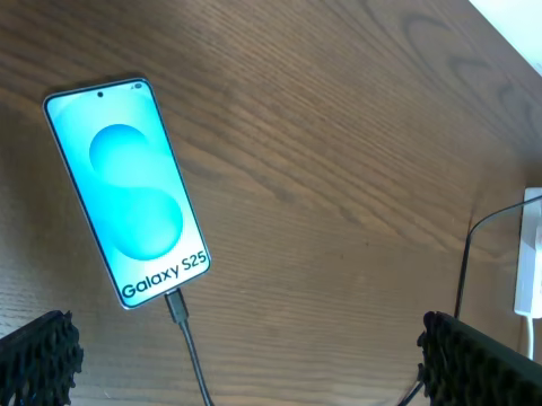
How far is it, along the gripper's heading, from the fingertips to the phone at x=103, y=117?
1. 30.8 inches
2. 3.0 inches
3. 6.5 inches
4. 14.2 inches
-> 3.
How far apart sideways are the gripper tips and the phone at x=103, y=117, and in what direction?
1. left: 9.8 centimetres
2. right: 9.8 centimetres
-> 1.
